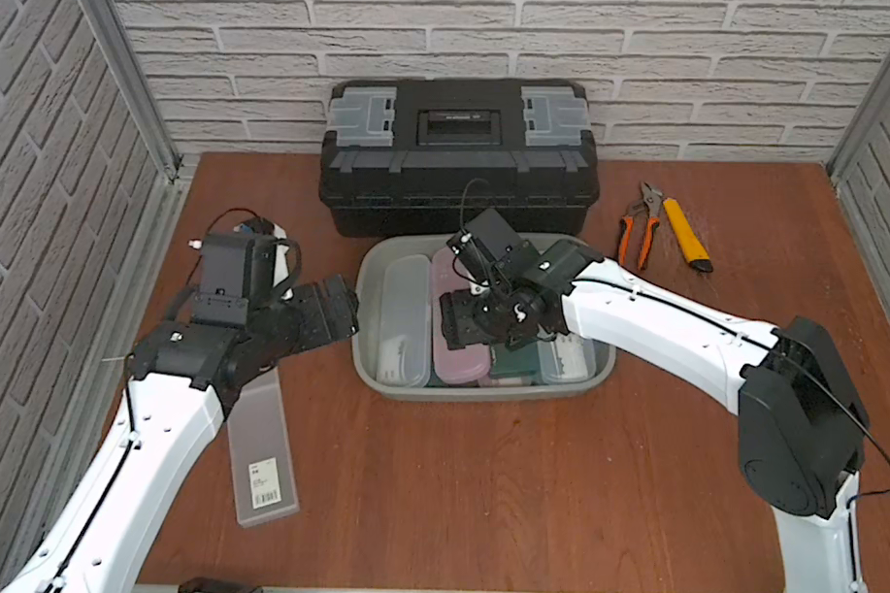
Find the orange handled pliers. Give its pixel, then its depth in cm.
(649, 200), 117.1 cm
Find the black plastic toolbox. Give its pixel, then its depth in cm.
(473, 153), 99.8 cm
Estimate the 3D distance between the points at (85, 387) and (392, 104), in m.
0.61
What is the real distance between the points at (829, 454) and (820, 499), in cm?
3.3
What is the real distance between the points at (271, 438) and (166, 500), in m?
0.42
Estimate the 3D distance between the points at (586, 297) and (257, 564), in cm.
52.6
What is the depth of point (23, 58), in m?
0.87
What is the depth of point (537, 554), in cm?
83.5
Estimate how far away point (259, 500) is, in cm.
84.5
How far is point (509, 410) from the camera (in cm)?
94.2
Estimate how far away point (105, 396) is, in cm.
97.2
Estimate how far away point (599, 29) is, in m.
1.08
